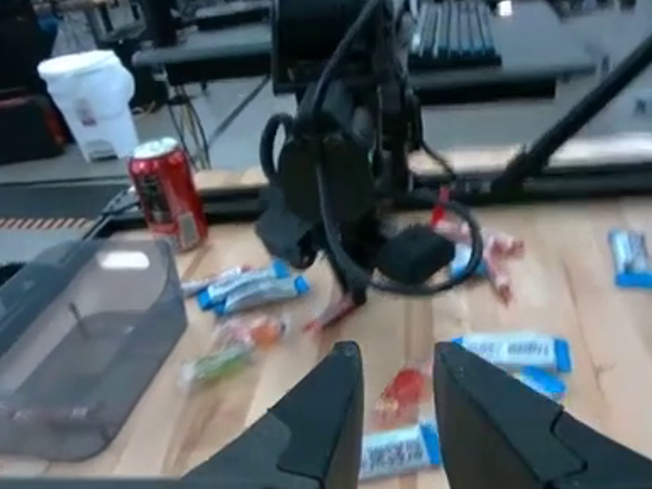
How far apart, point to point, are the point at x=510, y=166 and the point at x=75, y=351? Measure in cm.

roughly 49.8 centimeters

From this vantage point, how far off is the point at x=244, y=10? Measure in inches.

roughly 44.4 inches

